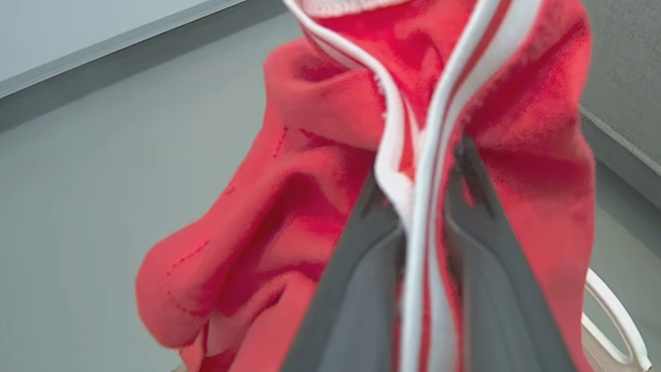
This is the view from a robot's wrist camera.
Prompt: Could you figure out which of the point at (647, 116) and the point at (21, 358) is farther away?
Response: point at (21, 358)

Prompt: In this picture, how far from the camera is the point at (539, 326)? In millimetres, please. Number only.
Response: 60

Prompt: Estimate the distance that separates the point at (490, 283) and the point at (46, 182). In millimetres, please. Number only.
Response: 638

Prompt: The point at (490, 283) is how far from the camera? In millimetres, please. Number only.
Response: 66

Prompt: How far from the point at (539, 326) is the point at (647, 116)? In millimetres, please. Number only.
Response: 411

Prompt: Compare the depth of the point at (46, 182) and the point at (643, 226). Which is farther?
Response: point at (46, 182)

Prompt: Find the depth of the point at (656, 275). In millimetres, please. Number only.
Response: 469

